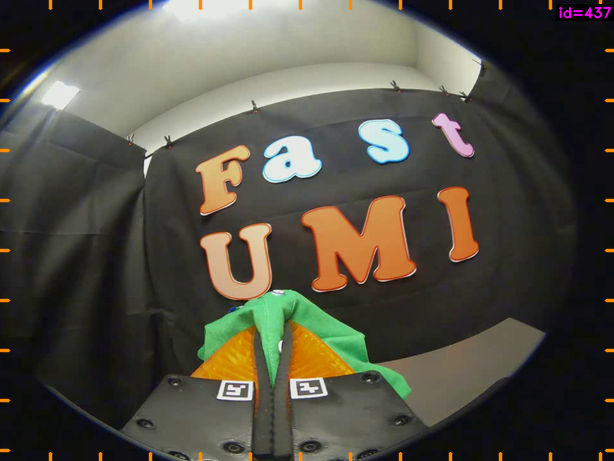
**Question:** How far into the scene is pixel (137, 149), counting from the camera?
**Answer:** It's 74.6 cm away.

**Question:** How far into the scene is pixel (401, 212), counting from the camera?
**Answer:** That's 69.4 cm.

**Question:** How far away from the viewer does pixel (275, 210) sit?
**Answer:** Looks like 76.8 cm.

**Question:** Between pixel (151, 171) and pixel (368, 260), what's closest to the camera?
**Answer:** The closer one is pixel (368, 260).

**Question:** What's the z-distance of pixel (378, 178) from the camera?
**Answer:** The camera is 73.1 cm from pixel (378, 178).

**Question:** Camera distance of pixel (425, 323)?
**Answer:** 61.9 cm or so.

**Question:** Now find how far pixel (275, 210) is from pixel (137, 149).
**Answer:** Straight line: 89.9 cm.

